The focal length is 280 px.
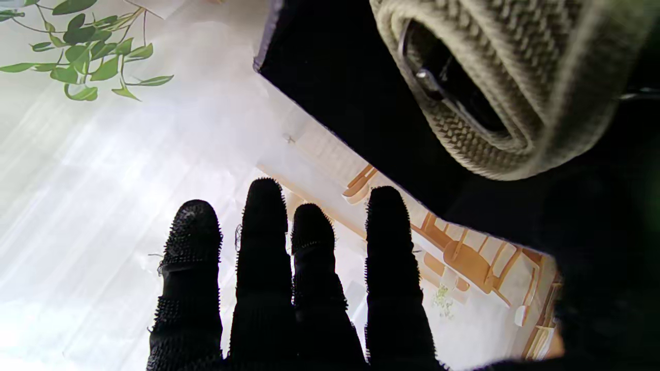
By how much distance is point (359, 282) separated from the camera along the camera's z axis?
1.510 feet

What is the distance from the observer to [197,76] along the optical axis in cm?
37.7

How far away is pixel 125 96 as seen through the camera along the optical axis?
1.157 ft

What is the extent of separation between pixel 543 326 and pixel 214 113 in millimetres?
893

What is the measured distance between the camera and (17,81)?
12.50 inches

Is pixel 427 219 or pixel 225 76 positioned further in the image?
pixel 427 219

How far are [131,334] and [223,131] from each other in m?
0.29

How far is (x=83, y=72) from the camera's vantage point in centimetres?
33.9

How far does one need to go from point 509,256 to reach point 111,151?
29.74 inches

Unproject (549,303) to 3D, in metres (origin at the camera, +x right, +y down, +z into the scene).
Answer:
(0.571, 0.289, 0.701)

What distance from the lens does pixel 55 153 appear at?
330 millimetres

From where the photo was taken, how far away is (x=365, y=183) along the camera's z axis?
1.513ft

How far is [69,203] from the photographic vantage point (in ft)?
1.09

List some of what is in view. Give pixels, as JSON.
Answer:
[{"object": "rolled beige woven belt", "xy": [494, 97]}]

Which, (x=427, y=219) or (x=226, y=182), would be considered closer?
(x=226, y=182)

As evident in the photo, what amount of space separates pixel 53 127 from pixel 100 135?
0.05m

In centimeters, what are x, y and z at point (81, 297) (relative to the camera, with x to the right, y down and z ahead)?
(-29.3, 13.1, 33.7)

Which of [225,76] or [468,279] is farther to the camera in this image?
[468,279]
